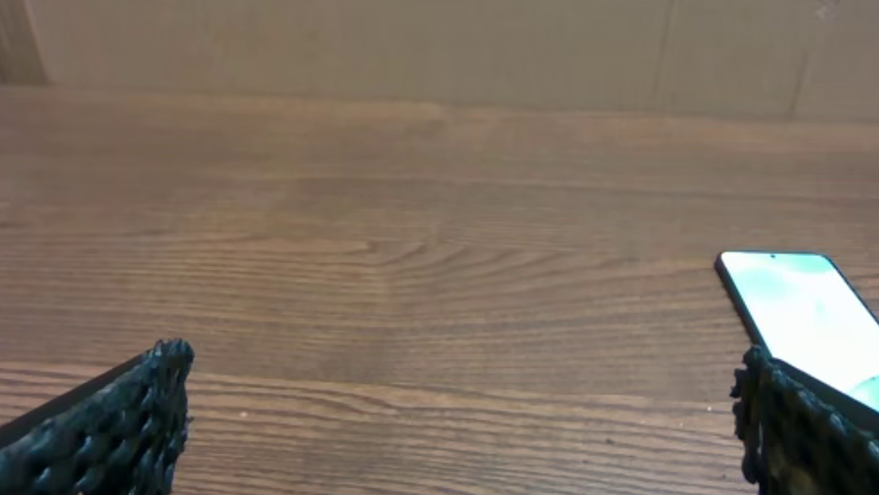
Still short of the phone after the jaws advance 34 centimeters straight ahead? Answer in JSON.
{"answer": false}
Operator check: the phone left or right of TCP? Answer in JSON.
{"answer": "right"}
